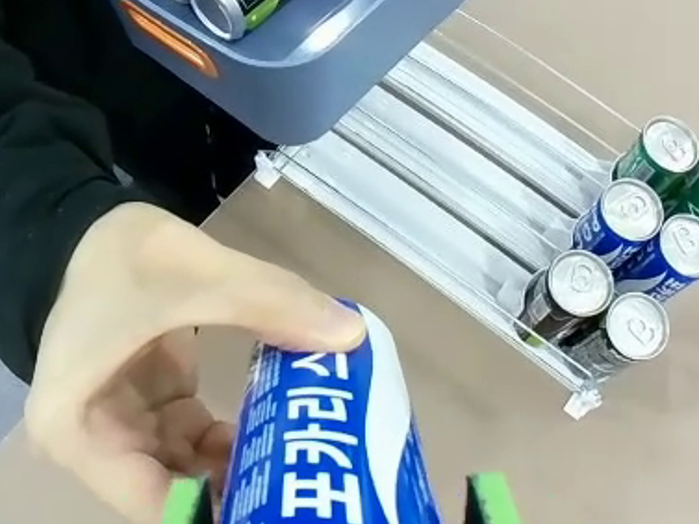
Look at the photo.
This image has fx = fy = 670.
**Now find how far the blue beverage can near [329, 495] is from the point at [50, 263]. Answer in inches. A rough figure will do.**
about 7 in

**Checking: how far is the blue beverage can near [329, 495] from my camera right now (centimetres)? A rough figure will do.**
about 12 cm

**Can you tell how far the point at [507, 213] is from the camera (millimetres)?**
about 624 mm

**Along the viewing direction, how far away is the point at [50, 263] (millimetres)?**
about 243 mm

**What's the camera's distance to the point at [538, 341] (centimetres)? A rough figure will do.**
about 56 cm

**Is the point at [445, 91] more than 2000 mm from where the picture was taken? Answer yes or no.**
no

